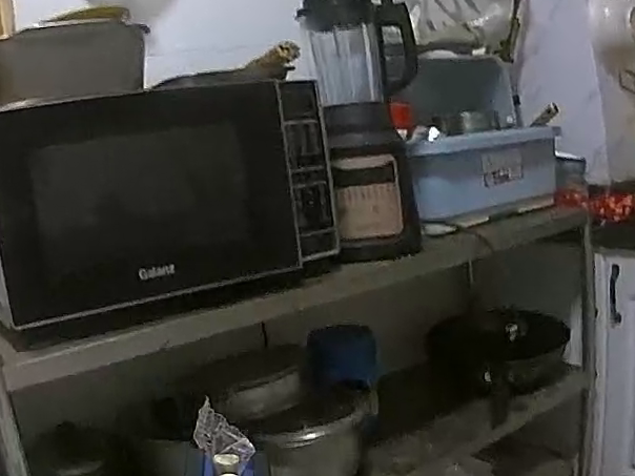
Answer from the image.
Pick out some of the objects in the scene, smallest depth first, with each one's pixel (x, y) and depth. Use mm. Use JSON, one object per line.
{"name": "metal pot", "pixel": [250, 388], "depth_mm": 1001}
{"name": "blue plastic storage box", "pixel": [490, 172], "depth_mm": 1123}
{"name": "metal pot", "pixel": [463, 122], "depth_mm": 1145}
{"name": "metal pot", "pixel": [498, 355], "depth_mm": 1222}

